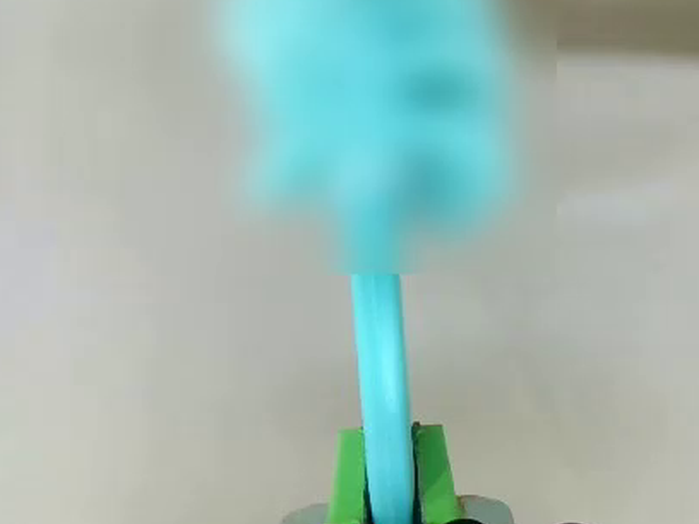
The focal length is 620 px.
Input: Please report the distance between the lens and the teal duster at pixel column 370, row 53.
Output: 11.1 centimetres.
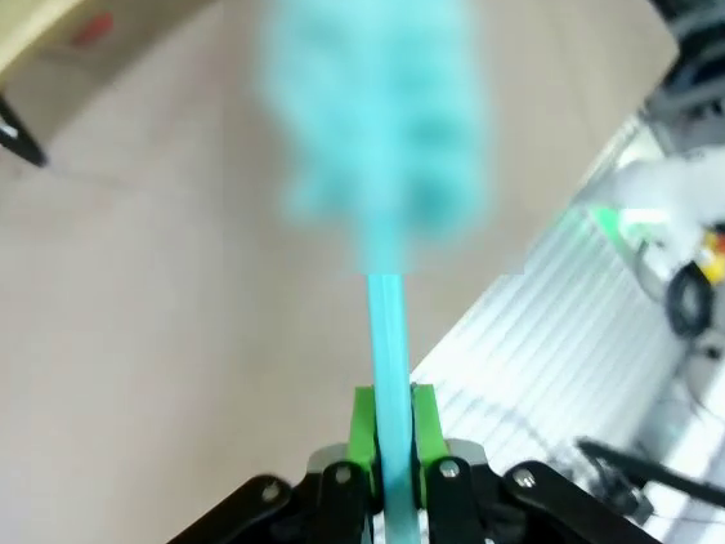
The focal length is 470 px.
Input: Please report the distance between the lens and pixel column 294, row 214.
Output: 42.1 centimetres.
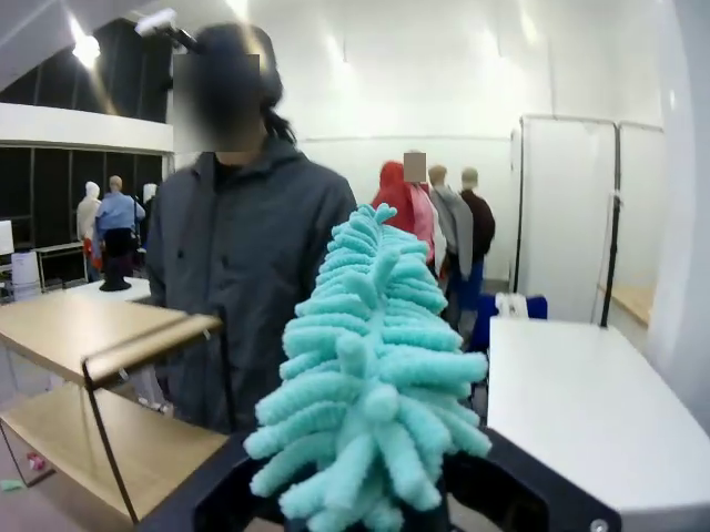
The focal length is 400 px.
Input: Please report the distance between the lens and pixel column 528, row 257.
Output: 337.4 centimetres.
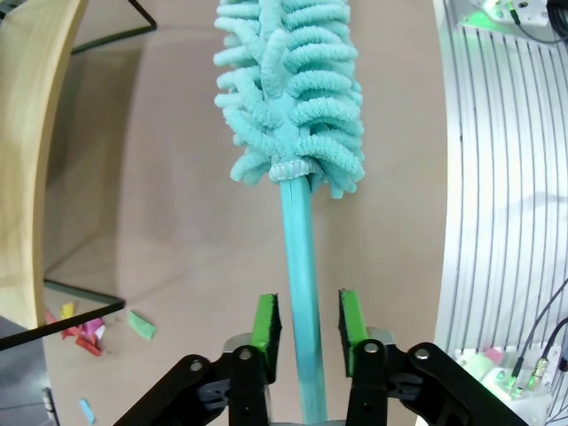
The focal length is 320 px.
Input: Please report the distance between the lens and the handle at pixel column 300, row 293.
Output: 13.0 centimetres.
